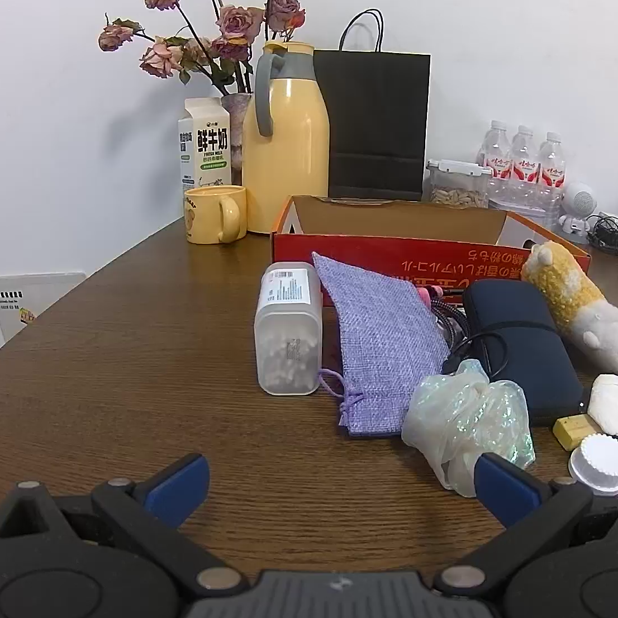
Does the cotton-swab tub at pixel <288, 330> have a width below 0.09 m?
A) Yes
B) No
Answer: A) Yes
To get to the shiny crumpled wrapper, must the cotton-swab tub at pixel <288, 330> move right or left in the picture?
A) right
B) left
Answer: A) right
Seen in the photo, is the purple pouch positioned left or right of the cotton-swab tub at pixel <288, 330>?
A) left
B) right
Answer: B) right
